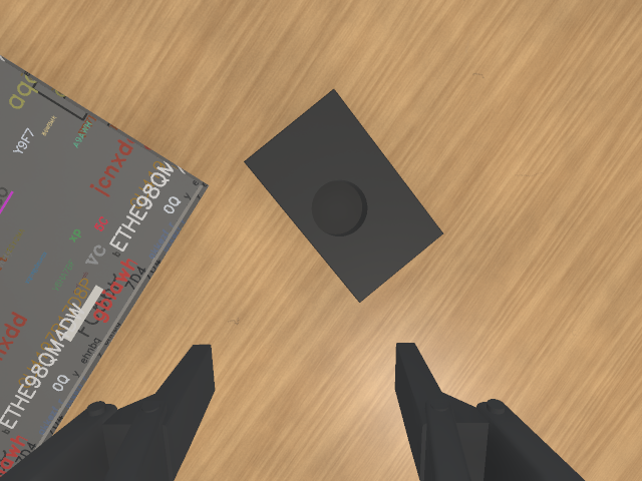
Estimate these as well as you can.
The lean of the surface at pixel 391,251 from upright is 90 degrees.
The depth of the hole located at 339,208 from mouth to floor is 1.2cm.
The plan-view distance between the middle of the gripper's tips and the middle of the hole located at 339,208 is 6.1cm.
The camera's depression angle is 81 degrees.
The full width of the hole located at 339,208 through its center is 2.6cm.
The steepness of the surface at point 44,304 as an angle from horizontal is 0 degrees.
